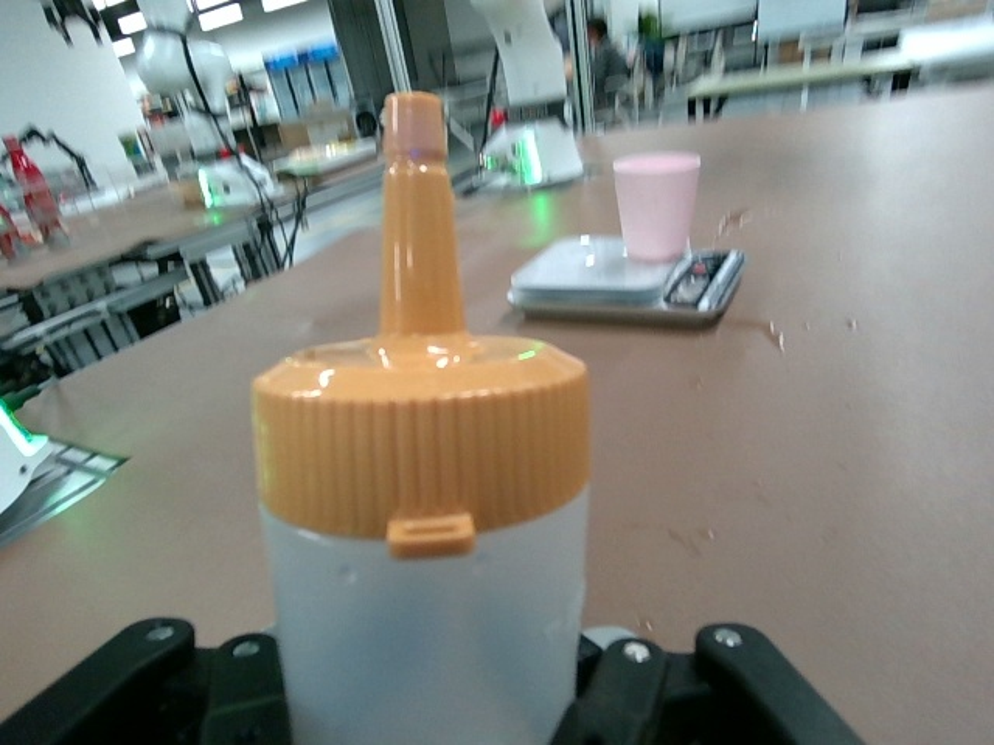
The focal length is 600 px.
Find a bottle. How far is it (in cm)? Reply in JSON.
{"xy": [424, 530], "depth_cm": 6.8}
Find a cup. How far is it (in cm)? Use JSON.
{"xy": [657, 205], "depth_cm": 52.3}
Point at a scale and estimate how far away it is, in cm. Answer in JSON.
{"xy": [628, 280], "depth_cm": 52.6}
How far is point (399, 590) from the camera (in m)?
0.070
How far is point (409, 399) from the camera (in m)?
0.068
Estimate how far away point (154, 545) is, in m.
0.361
